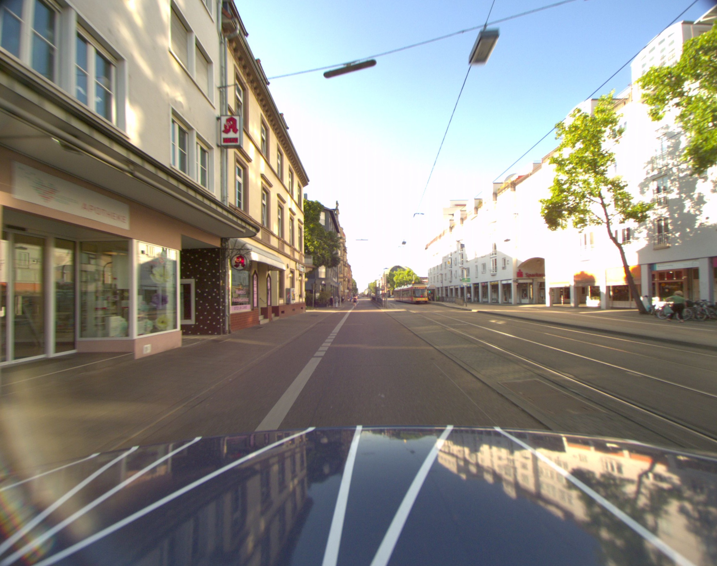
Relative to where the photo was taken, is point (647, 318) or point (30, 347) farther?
point (647, 318)

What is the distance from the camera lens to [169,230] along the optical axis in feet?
23.6

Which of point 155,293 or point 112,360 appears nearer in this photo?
point 112,360

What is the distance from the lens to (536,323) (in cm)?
1441

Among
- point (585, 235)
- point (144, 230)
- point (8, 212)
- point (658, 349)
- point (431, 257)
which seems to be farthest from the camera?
point (431, 257)

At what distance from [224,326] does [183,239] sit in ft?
11.2

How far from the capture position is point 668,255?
18.0m

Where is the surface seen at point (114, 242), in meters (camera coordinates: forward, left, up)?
(5.61, 5.07, 0.84)

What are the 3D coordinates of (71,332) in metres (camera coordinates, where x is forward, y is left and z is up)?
(5.84, 6.26, -1.08)

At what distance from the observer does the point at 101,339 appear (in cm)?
636

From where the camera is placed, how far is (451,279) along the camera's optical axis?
60.5m

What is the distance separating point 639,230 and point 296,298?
2607cm

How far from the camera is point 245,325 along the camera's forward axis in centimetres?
1162

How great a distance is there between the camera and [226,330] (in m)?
9.79

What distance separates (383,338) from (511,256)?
2930 centimetres

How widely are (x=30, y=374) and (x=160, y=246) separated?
3.43 meters

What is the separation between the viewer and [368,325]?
15125 millimetres

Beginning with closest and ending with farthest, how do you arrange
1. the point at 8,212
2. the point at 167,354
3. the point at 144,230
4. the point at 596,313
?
the point at 8,212 → the point at 144,230 → the point at 167,354 → the point at 596,313

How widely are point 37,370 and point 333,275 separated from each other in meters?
41.6

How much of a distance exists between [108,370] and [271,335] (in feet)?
19.1

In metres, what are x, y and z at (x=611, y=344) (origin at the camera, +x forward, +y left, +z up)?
(8.96, -8.54, -2.08)

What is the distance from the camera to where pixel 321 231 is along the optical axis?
29.2 m

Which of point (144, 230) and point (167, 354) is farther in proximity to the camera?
point (167, 354)
